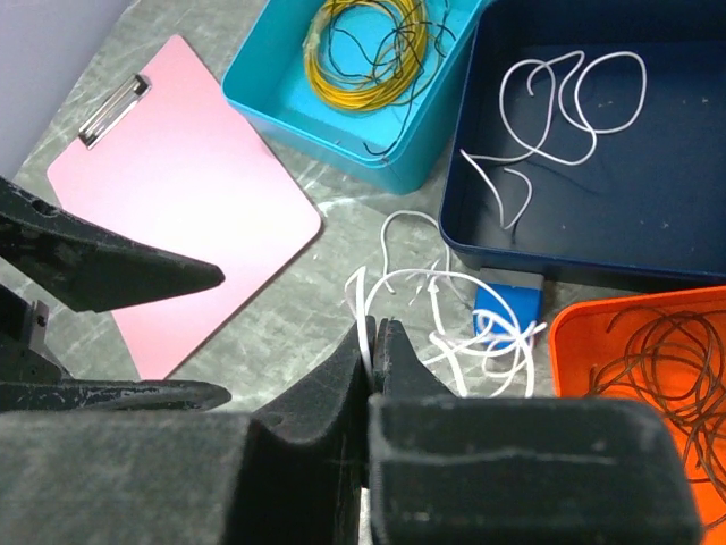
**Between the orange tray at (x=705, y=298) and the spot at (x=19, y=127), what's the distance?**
0.703 metres.

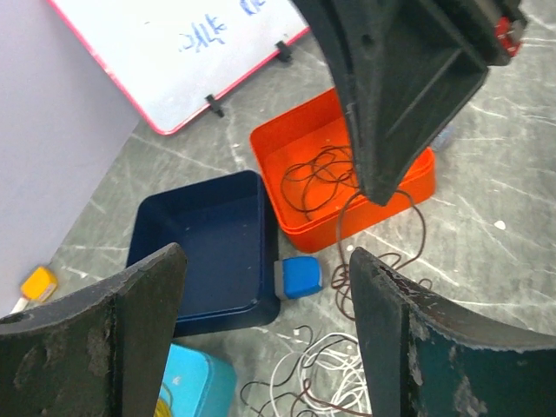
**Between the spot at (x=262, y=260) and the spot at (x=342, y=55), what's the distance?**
0.276 metres.

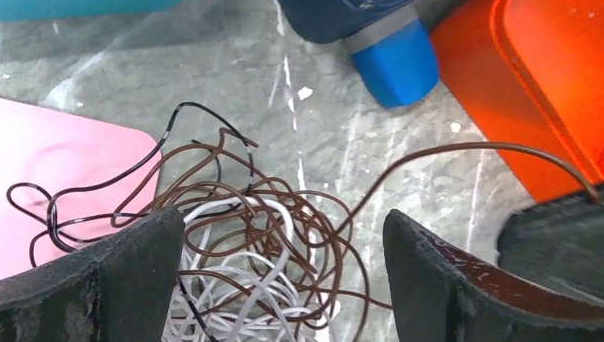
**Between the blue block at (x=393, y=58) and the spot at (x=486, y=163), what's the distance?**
0.114 metres.

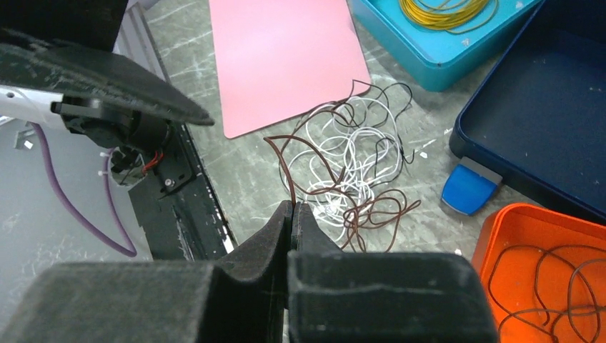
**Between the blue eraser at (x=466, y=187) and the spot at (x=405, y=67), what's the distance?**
0.166 metres.

